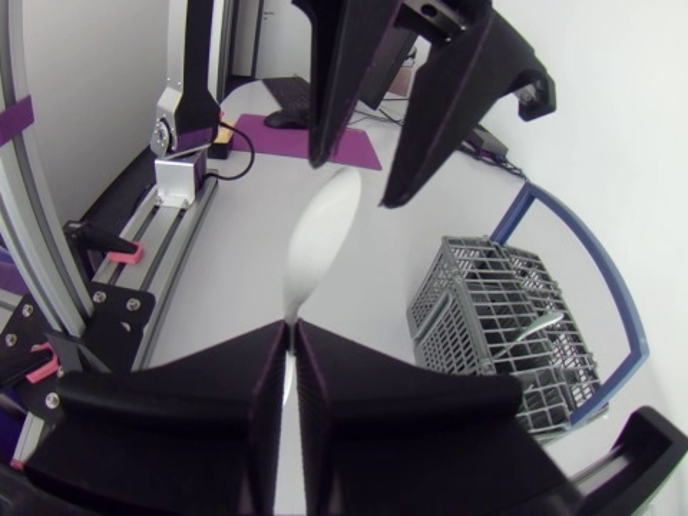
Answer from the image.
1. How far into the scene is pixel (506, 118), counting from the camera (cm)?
Approx. 105.4cm.
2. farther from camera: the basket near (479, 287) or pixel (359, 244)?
Pixel (359, 244).
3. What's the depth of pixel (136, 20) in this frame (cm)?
Approx. 123.2cm.
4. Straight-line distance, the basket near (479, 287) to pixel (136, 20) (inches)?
Approx. 84.1in.
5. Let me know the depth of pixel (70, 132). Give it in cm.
Approx. 109.1cm.
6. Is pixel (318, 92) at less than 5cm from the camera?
Nope.
